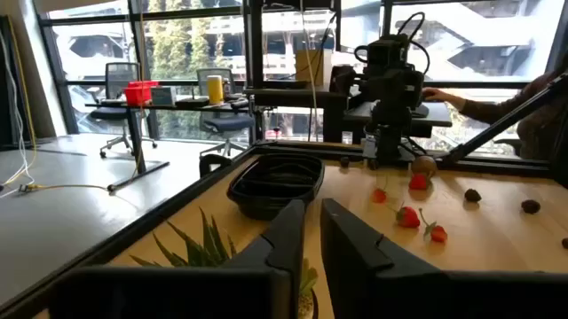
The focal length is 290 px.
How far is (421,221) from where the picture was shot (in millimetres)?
479

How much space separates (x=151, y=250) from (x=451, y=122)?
95.1 centimetres

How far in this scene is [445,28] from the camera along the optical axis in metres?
2.637

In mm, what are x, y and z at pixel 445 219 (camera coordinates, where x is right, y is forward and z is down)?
(269, 485, 97)

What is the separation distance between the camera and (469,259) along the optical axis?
0.383 m

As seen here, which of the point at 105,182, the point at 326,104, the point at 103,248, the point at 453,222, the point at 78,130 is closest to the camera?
the point at 103,248

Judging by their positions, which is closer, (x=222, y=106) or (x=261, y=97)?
(x=261, y=97)

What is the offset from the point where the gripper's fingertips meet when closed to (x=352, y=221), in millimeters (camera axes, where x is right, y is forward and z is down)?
(9, -28, -2)

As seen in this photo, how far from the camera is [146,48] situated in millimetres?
3356

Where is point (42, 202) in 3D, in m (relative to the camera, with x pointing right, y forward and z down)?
(-1.938, 2.251, 0.319)

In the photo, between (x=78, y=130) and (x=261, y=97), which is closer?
(x=261, y=97)

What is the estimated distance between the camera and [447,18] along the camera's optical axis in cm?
261.1

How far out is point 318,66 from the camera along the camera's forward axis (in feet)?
3.984

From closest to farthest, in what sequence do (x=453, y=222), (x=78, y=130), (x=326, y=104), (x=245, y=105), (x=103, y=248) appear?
(x=103, y=248), (x=453, y=222), (x=326, y=104), (x=245, y=105), (x=78, y=130)

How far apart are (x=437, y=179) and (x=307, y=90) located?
599 mm

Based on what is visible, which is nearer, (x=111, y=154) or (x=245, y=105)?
(x=245, y=105)

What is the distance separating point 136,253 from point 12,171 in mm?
3547

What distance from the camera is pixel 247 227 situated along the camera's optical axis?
18.10 inches

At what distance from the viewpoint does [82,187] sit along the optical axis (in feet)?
8.277

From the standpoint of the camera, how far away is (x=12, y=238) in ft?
5.877

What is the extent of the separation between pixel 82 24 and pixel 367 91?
420.9 centimetres

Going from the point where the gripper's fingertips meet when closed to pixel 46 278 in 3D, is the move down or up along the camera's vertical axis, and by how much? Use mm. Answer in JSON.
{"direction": "down", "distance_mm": 117}

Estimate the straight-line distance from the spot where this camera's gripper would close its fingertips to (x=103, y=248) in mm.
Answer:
399

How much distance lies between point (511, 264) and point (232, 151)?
303.4cm

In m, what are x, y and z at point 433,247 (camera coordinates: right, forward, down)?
(0.210, 0.409, 0.123)

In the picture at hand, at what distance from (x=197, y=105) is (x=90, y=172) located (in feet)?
5.204

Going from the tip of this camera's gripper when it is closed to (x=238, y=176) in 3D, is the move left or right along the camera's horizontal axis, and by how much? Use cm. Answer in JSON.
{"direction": "left", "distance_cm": 10.1}
